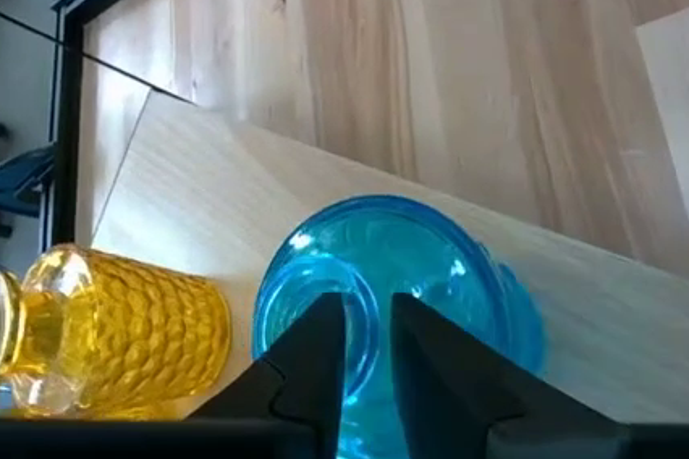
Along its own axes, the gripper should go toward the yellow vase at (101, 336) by 3.7 inches left and 1.9 inches down.
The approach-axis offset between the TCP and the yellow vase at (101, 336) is 2.8 inches.
